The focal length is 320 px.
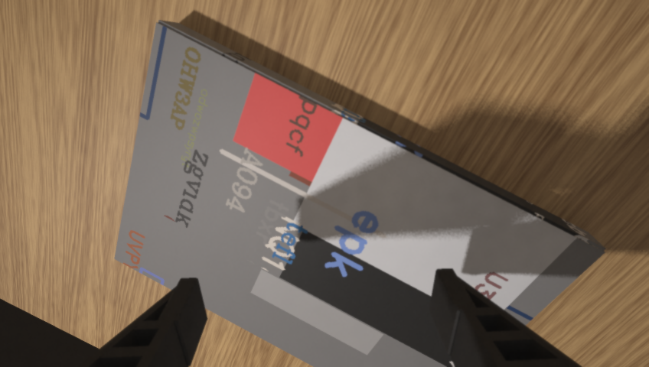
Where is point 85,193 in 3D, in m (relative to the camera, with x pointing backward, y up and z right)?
(-0.168, -0.005, -0.127)

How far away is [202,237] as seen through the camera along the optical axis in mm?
144

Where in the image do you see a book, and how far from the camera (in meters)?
(320, 215), 0.126 meters

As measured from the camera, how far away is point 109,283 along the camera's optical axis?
190 mm

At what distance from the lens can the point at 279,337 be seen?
15.7 centimetres

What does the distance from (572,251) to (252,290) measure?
0.426 ft

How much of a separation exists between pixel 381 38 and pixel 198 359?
20.8cm

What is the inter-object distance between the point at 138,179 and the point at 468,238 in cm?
14.0

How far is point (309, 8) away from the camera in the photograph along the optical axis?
11.1 cm

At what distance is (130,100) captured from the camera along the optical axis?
14.1 centimetres

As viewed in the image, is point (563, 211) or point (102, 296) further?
point (102, 296)

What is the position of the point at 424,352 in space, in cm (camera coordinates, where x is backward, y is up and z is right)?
(-14.0, -7.5, 4.4)

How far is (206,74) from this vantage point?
0.116 metres

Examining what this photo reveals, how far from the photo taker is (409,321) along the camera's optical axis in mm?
136

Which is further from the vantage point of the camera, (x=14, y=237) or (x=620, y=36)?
(x=14, y=237)

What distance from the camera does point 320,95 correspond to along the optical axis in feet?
0.394

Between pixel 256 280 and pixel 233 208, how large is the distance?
38 millimetres

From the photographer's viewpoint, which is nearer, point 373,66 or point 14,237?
point 373,66
